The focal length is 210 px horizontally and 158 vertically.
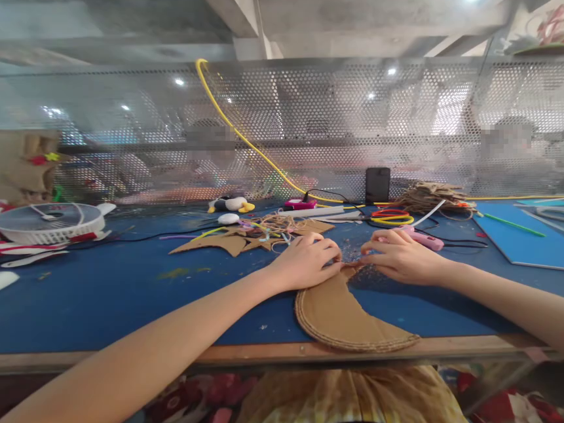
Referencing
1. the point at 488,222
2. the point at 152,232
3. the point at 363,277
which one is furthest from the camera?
the point at 152,232

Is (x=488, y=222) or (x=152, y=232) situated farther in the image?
(x=152, y=232)

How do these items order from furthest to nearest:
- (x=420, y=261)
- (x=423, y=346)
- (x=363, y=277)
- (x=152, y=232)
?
(x=152, y=232) → (x=363, y=277) → (x=420, y=261) → (x=423, y=346)

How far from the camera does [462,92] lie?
132.33 inches

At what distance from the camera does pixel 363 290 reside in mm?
286

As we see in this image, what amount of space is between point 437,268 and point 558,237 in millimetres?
397

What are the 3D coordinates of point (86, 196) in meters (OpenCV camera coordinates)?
(-0.783, -0.079, 1.061)

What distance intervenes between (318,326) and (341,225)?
338 millimetres

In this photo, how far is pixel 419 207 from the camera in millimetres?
540

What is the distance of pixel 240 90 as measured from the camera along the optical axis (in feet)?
11.64

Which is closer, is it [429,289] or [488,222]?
[429,289]

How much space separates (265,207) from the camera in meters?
0.74

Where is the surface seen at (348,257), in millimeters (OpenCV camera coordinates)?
(131, 121, 382)

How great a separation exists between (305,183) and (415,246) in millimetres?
710

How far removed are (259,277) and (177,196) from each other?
81.0 centimetres

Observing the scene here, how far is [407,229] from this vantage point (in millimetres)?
414

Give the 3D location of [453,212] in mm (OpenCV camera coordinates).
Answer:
(492, 2, 505)

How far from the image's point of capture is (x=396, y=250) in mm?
277

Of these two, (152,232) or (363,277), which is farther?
(152,232)

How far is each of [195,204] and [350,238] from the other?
616 millimetres

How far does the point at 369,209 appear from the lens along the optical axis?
61.5 centimetres

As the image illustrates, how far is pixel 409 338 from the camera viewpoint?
0.20m

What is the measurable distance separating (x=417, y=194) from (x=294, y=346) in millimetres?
582
